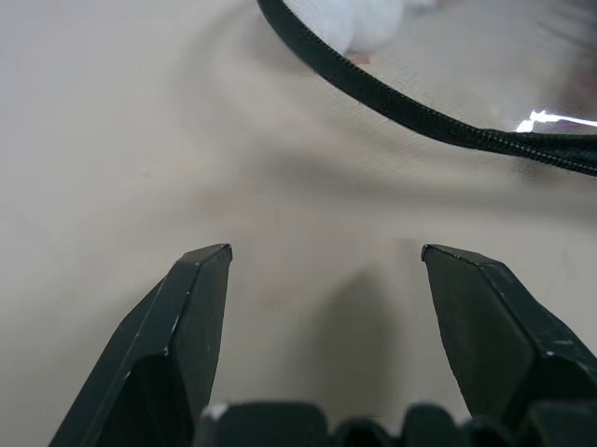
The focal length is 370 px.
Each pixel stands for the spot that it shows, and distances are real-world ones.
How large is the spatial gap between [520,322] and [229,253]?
70mm

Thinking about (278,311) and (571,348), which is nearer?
(571,348)

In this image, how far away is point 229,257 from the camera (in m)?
0.101

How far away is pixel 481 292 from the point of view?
0.072 meters

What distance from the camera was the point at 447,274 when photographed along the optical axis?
0.090 meters

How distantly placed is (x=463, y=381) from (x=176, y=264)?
67mm

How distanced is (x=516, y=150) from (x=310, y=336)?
88mm

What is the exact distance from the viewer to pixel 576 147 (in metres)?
0.116

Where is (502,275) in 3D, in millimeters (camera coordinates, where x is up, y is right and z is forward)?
(-10, 40, 73)

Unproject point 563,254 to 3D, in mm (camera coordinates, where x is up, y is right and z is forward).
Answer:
(-11, 95, 131)

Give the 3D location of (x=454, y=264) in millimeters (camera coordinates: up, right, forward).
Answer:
(-9, 36, 86)

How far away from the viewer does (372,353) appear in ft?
0.361

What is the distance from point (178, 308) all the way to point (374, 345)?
6.8cm

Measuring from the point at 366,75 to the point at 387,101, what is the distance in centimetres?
1.1

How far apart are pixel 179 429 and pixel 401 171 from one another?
119 millimetres

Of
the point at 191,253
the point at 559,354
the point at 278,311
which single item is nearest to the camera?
the point at 559,354

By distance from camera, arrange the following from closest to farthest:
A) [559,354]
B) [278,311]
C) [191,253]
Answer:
[559,354] < [191,253] < [278,311]

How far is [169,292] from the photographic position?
6.9 cm

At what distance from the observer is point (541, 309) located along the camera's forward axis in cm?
6.5

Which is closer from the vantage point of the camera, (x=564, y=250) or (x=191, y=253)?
(x=191, y=253)

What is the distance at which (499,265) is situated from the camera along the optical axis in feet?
0.248

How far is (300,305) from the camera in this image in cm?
12.0
